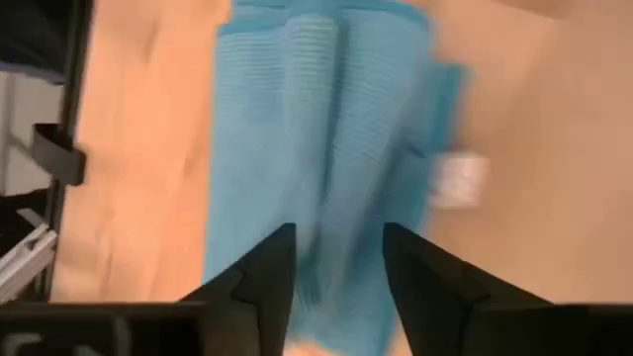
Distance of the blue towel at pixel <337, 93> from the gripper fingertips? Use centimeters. The fingertips are 5.1 cm from the blue towel at pixel <337, 93>.
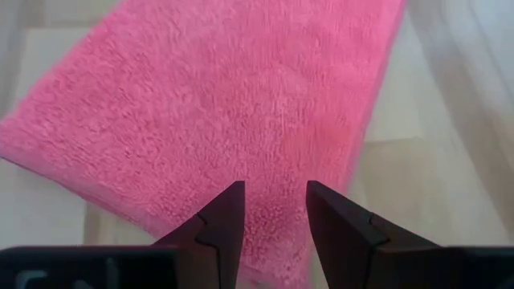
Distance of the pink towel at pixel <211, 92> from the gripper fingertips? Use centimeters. The fingertips are 6.7 cm from the pink towel at pixel <211, 92>.
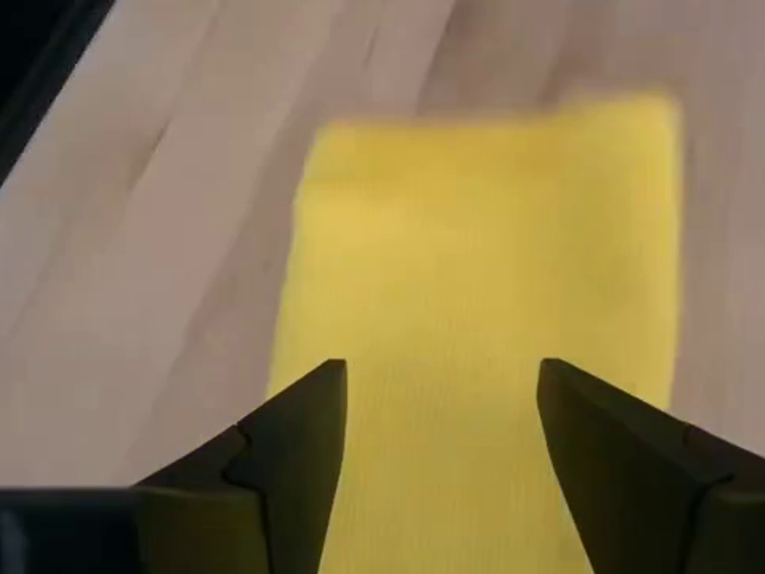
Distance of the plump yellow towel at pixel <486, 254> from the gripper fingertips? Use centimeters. The fingertips are 6.2 cm from the plump yellow towel at pixel <486, 254>.
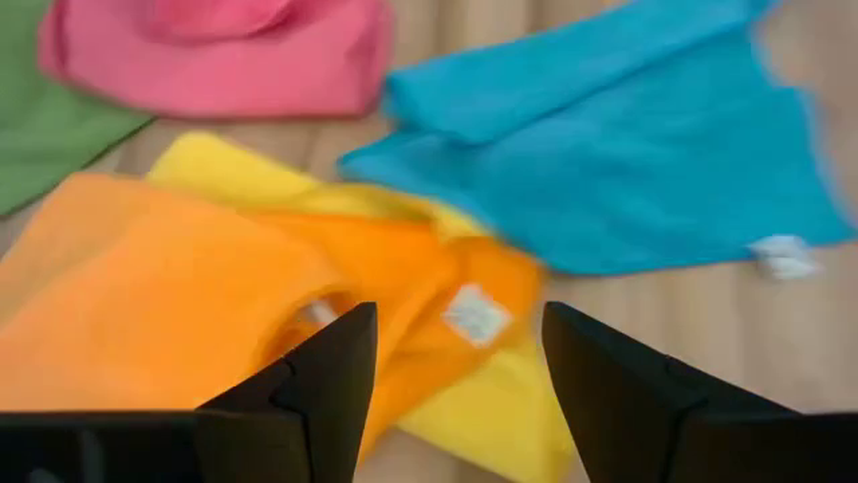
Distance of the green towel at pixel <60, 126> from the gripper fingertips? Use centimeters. The fingertips are 35.7 cm from the green towel at pixel <60, 126>.
